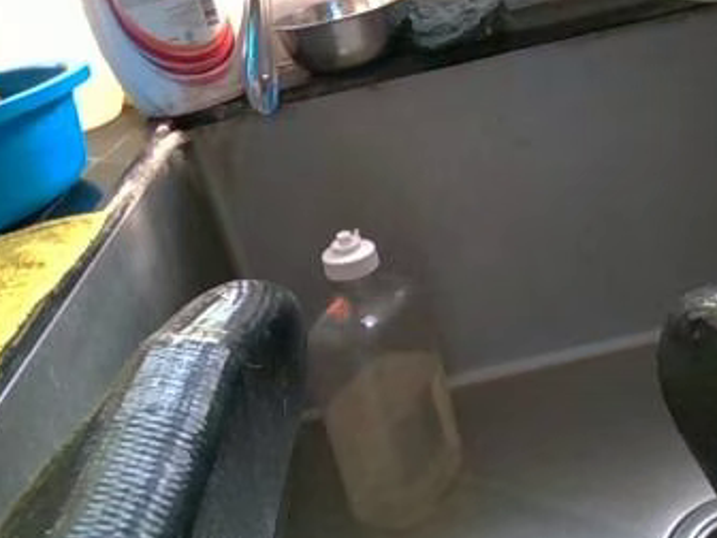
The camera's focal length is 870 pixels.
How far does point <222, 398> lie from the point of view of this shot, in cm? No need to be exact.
7 cm
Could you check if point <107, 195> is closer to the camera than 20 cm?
No
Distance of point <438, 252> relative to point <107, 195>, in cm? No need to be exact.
22 cm
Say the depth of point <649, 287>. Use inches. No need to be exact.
22 in
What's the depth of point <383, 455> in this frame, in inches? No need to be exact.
19 in
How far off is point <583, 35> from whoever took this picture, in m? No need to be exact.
0.49 m
